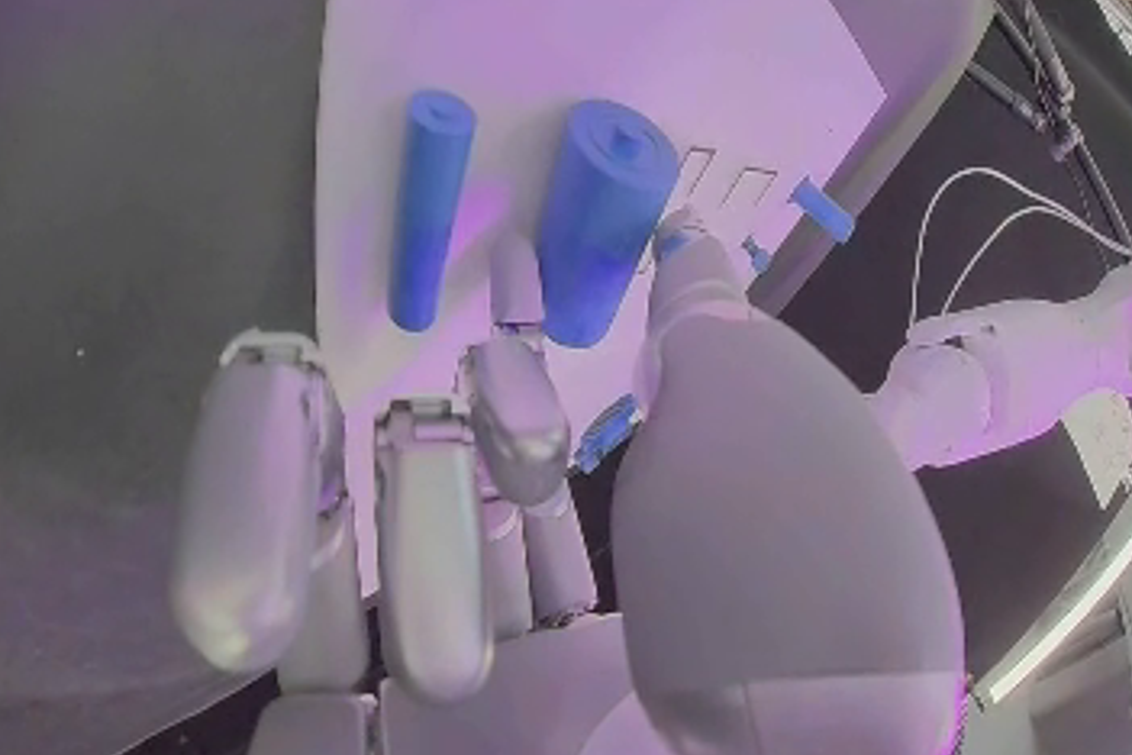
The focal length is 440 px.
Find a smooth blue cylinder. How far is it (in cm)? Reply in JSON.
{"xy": [440, 127], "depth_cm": 7.5}
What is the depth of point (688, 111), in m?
0.145
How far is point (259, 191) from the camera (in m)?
0.070
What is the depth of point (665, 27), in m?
0.108
